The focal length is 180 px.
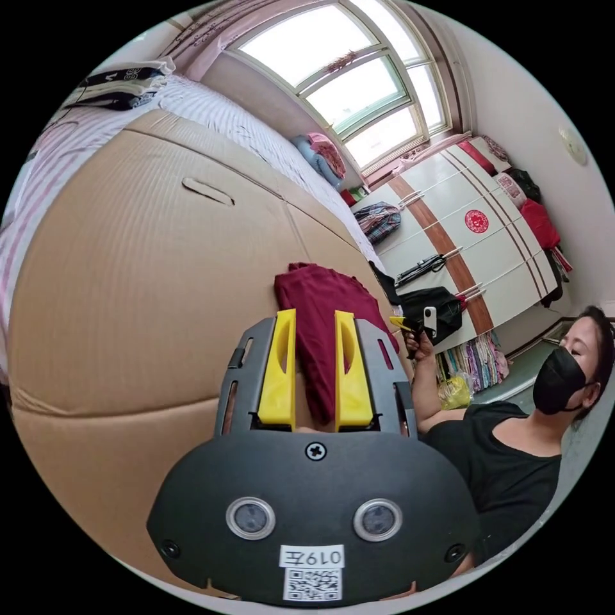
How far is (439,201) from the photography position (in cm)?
316.9

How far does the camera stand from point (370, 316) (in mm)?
919

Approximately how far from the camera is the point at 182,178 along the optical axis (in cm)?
37.4

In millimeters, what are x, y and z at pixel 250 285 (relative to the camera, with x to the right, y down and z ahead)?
(-156, -69, 439)

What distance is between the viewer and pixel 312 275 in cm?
65.6

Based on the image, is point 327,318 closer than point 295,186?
Yes

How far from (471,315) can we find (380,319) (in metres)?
3.443

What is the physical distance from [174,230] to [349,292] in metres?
0.730

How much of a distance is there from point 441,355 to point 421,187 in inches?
162.43

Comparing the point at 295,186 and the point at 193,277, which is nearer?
the point at 193,277

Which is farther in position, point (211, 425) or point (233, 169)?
point (233, 169)

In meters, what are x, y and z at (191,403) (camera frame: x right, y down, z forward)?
(-0.188, 0.142, 0.225)

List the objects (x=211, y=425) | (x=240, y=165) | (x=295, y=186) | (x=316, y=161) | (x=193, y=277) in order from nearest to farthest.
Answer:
(x=211, y=425) < (x=193, y=277) < (x=240, y=165) < (x=295, y=186) < (x=316, y=161)

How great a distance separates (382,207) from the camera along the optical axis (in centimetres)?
374.4

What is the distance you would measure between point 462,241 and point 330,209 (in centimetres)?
324.5

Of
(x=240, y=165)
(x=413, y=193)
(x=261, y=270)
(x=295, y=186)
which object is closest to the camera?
(x=261, y=270)

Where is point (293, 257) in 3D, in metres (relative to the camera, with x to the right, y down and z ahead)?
(-0.071, -0.208, 0.660)

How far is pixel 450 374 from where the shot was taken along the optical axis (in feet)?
10.655

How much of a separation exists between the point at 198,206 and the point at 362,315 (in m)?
0.775

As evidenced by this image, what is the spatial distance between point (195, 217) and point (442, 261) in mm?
4267

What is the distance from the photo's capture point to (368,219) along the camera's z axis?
12.608 feet

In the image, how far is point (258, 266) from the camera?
0.492 meters

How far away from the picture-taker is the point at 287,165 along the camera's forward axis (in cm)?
153.2
